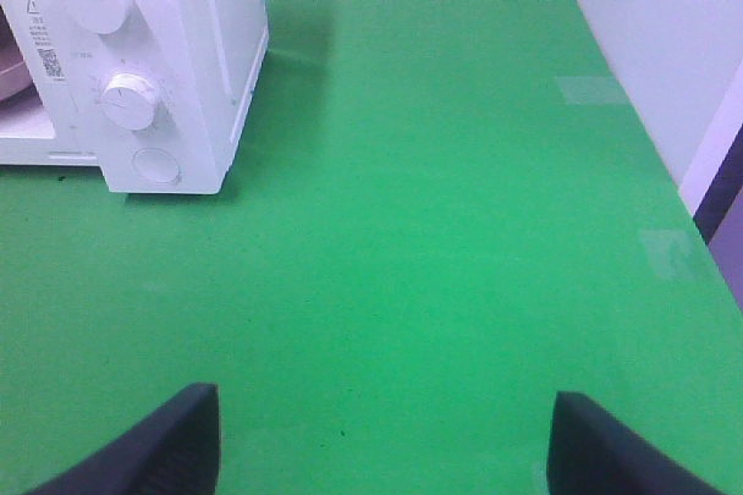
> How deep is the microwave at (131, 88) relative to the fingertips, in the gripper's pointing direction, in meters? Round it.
roughly 0.35 meters
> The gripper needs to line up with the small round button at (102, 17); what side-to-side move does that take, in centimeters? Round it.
18 centimeters left
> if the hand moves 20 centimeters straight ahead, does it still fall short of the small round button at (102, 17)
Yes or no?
yes
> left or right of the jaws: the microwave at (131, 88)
left
